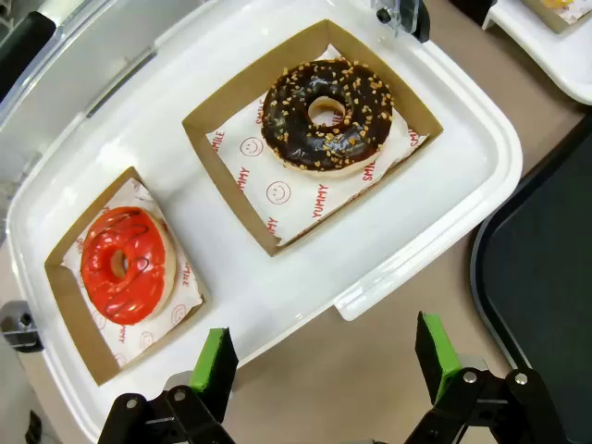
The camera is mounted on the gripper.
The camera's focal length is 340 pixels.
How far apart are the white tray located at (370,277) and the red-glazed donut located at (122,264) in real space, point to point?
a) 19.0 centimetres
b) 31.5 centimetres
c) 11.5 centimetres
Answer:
a
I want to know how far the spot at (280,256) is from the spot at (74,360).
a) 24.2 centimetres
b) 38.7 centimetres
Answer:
a
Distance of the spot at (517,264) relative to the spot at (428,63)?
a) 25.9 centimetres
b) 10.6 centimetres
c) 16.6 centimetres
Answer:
c
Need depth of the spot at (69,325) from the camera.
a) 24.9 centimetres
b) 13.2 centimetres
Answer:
a
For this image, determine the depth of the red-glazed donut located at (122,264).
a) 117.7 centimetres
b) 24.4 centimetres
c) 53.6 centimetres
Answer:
b
